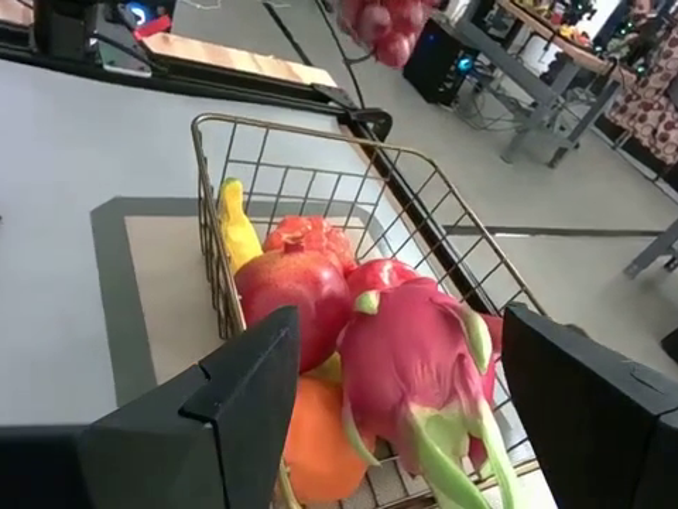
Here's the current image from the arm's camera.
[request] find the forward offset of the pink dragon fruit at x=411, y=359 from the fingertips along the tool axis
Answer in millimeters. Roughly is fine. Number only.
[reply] 96
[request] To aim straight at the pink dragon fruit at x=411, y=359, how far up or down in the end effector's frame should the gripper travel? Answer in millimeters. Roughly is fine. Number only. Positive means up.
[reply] -73
